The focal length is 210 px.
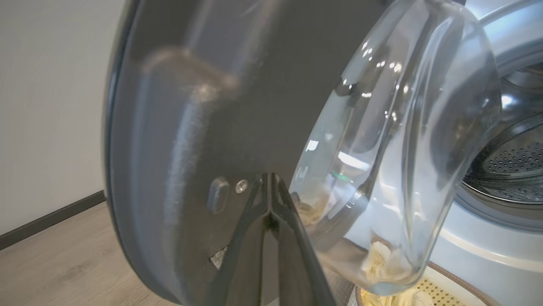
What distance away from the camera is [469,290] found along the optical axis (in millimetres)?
424

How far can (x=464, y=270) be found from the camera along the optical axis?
0.429m

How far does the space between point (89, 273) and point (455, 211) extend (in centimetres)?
89.3

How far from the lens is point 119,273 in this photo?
0.542 metres

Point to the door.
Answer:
[237,106]

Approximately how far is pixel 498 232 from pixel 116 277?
877mm

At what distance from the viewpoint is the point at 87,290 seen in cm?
49.5

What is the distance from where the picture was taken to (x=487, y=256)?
0.395m

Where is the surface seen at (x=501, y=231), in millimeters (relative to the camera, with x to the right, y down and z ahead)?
(443, 156, 373)

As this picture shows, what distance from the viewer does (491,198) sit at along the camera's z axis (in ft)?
1.219

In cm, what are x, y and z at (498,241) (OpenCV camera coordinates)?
(44.7, 17.9, 38.1)

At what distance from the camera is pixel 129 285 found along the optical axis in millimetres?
522

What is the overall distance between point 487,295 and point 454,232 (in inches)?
6.18

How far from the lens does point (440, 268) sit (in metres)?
0.460
